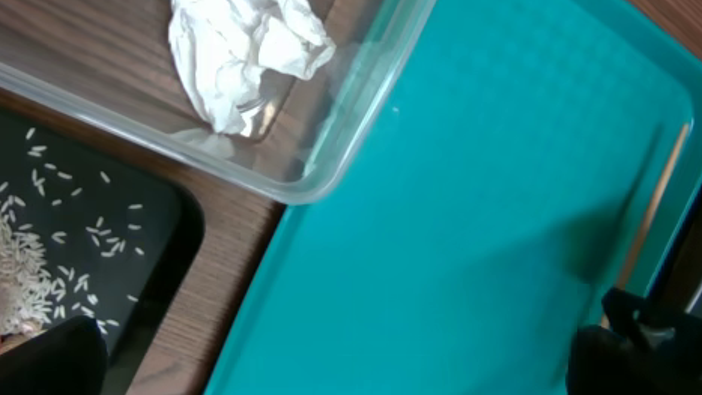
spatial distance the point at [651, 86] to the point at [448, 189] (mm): 190
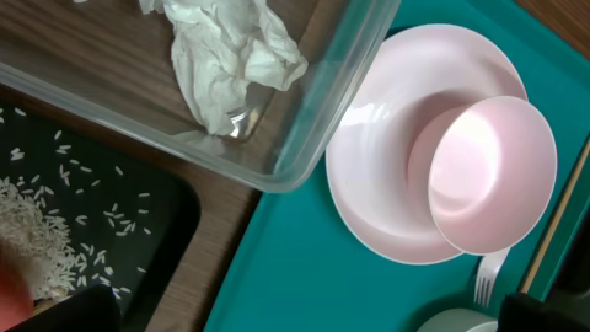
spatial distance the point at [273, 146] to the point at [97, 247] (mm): 133
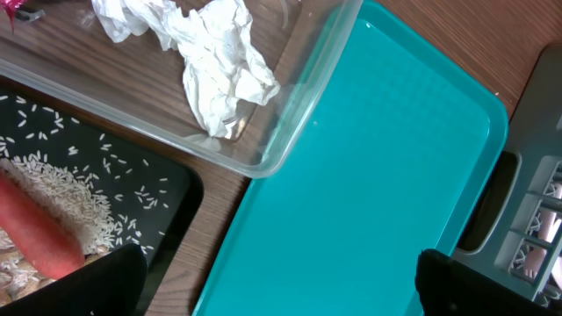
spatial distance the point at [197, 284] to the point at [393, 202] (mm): 250
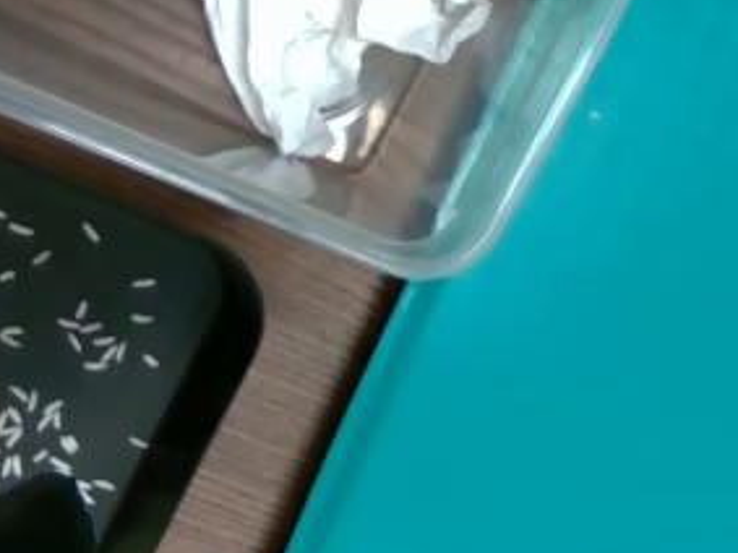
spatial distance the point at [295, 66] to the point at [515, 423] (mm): 152
